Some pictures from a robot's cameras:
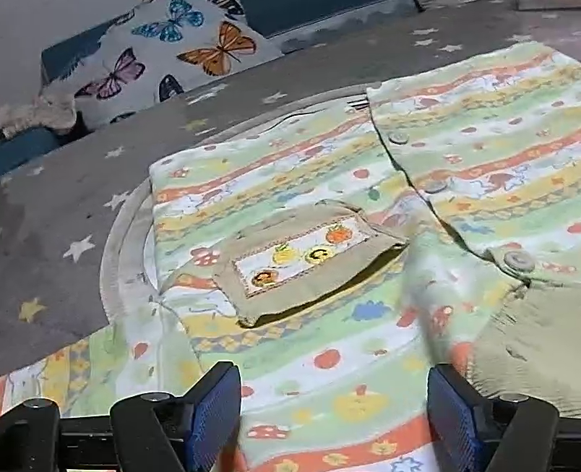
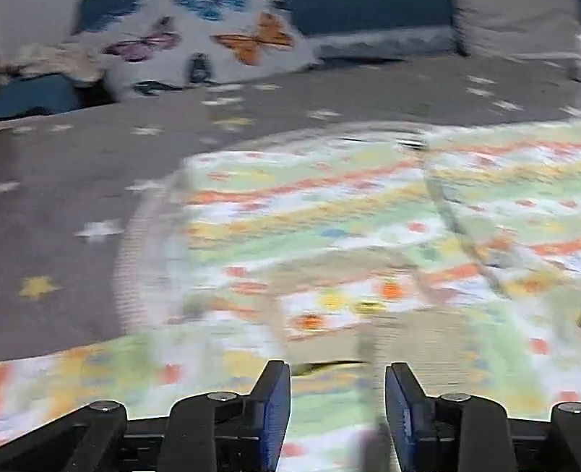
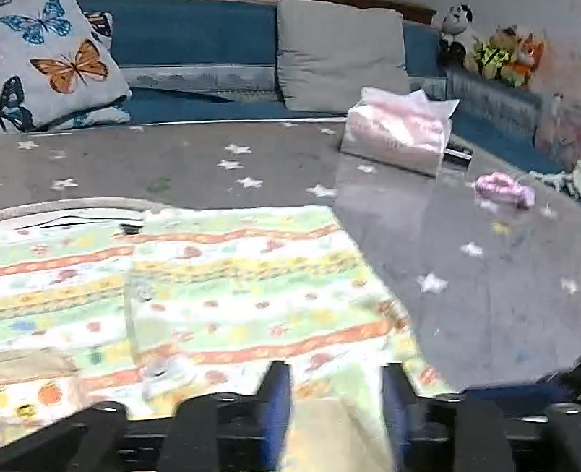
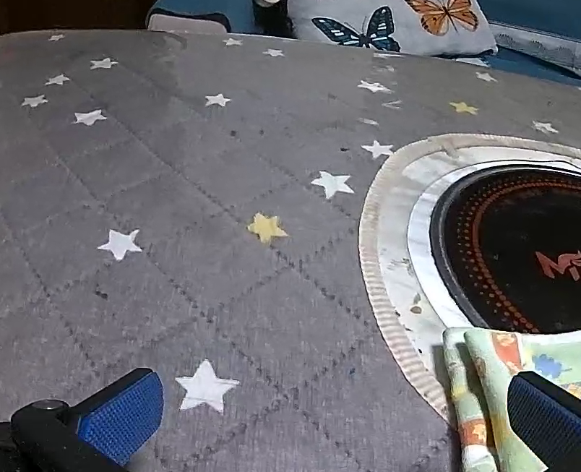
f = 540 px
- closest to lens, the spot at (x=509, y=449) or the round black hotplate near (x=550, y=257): The spot at (x=509, y=449).
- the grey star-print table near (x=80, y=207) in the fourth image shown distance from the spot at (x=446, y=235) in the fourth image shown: 8.3 inches.
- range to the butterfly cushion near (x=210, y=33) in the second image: 59.0 inches.
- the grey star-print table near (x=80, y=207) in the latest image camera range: 11.5 inches.
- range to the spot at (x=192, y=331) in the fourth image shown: 8.9 inches.
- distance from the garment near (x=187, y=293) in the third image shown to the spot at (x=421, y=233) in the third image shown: 9.4 inches.
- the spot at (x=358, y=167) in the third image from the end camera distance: 14.8 inches.
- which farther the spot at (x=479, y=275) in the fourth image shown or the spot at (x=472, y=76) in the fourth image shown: The spot at (x=472, y=76) in the fourth image shown.
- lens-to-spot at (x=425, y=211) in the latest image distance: 12.4 inches.
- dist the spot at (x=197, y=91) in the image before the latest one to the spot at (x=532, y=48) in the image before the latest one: 58.4 inches.
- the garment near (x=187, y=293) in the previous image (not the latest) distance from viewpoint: 14.0 inches.
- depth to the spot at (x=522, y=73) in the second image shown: 23.0 inches.
